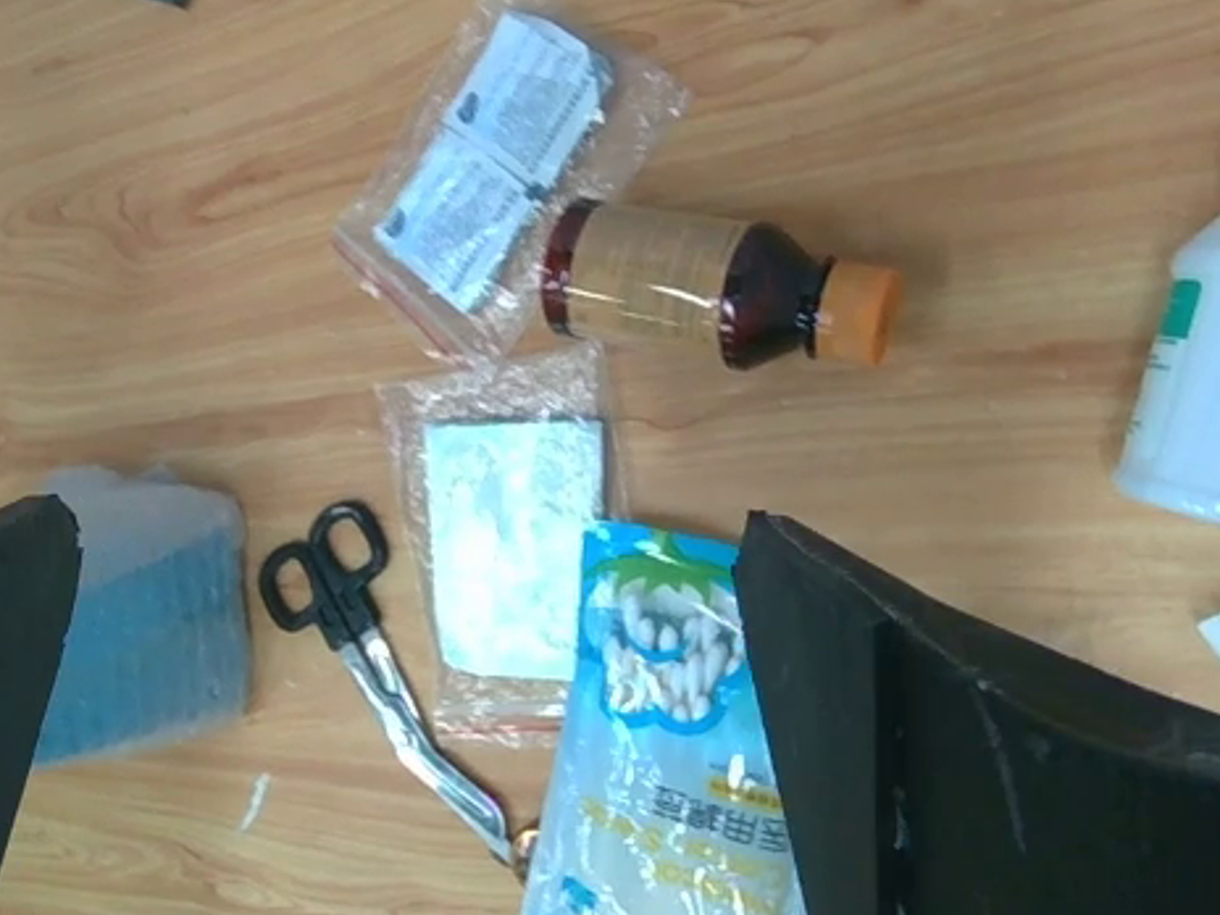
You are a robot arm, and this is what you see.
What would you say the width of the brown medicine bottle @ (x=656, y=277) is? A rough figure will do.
Maybe 0.04 meters.
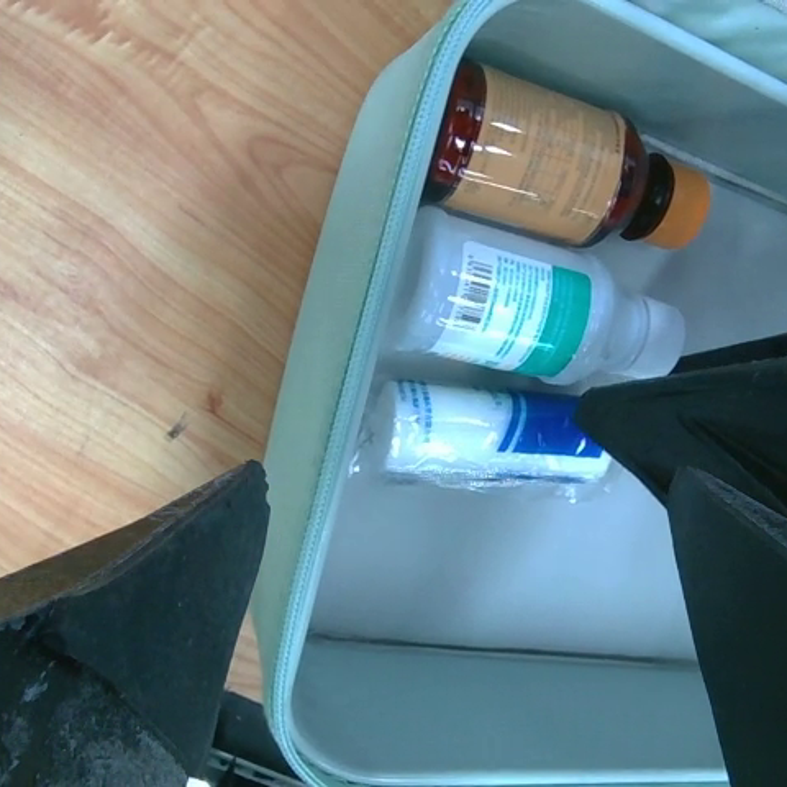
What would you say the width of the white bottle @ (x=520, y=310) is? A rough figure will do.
Maybe 0.04 meters.
